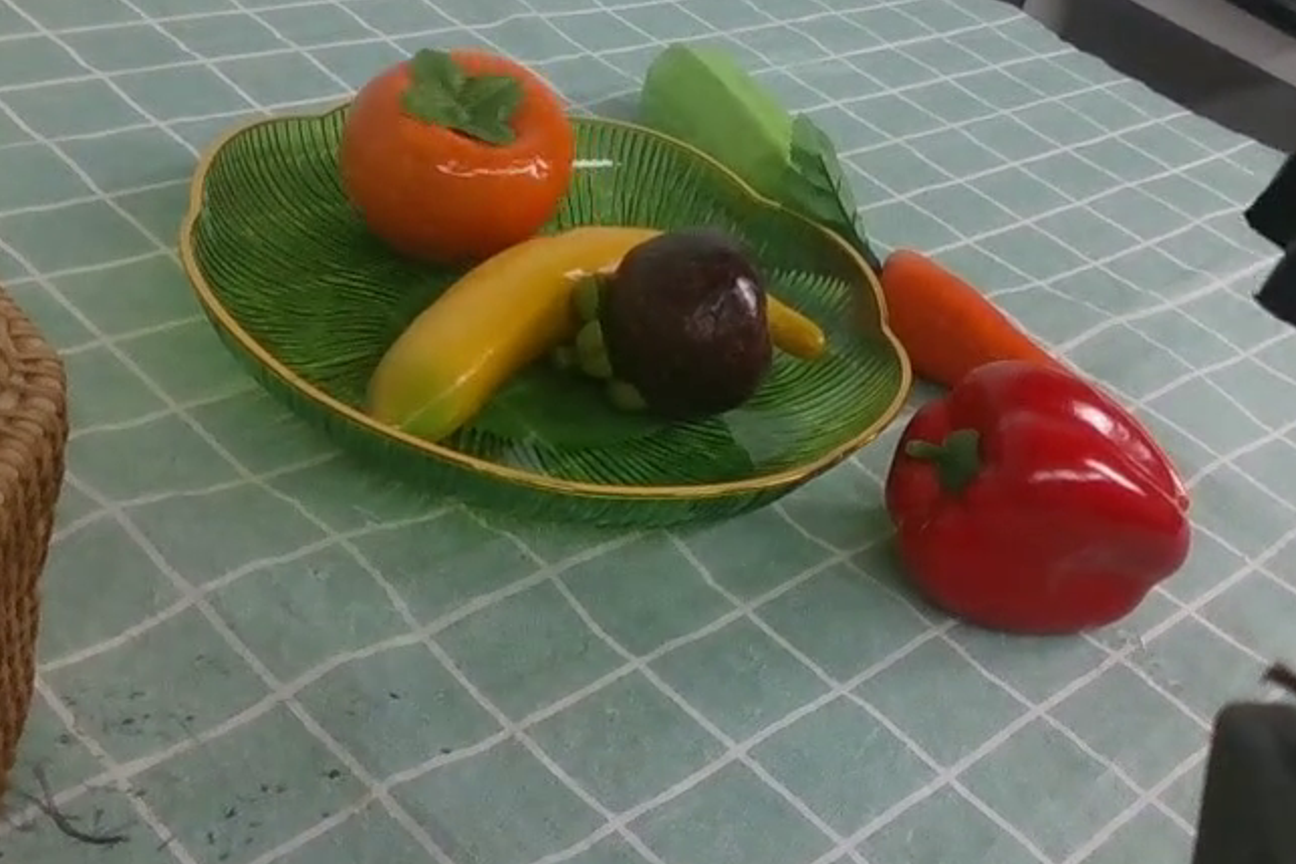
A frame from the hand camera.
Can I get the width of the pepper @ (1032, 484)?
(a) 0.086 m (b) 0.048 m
(a)
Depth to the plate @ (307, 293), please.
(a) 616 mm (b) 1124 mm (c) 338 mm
(a)
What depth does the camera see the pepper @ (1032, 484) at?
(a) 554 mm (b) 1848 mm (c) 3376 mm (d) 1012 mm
(a)
